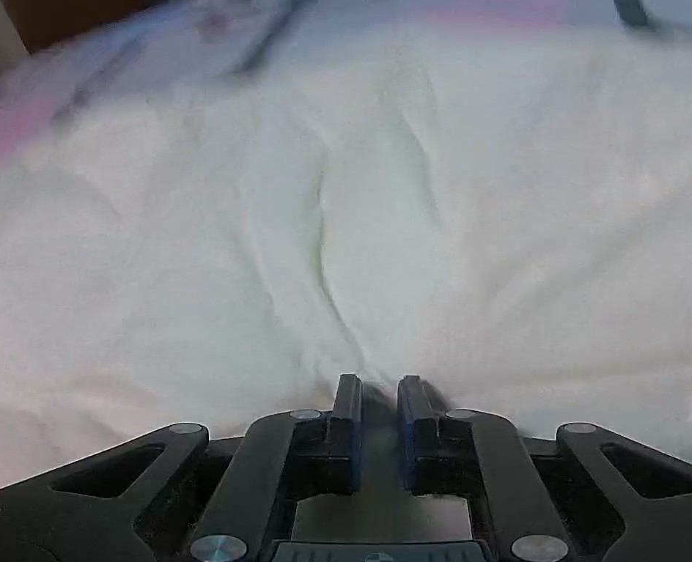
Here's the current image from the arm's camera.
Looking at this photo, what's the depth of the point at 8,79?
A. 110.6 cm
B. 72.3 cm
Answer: B.
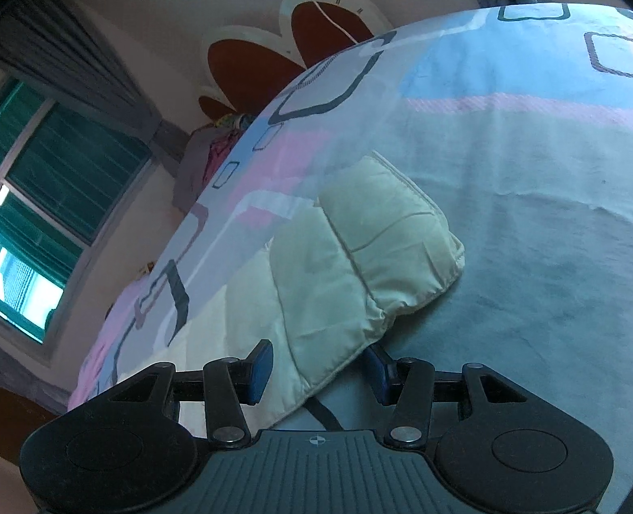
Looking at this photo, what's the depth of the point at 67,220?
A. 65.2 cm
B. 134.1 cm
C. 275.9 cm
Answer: B.
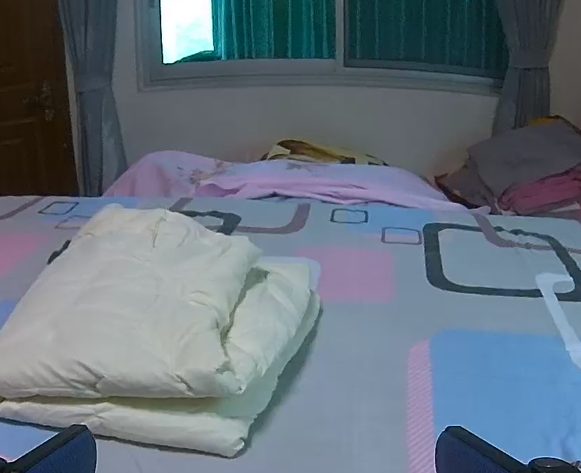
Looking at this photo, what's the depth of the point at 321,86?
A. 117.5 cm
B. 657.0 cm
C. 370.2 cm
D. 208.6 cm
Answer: D.
